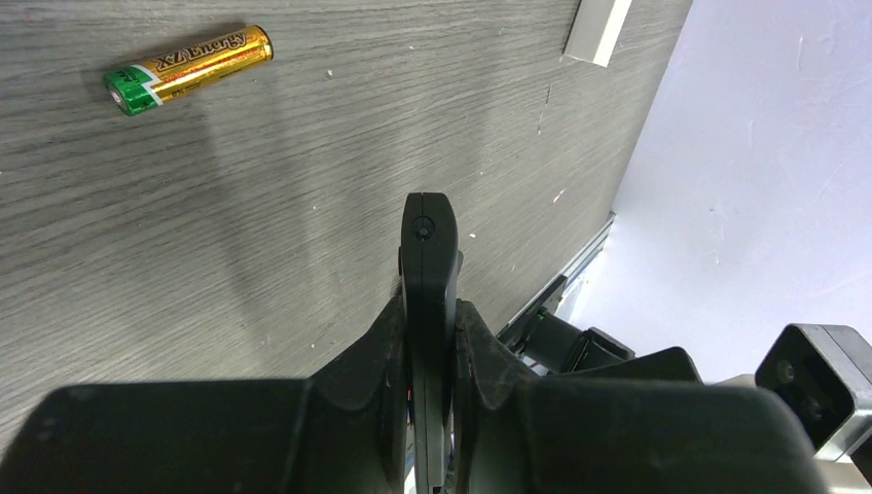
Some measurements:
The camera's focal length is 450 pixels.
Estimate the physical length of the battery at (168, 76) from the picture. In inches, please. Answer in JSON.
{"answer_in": 1.7}
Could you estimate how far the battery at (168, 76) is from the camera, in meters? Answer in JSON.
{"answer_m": 0.108}
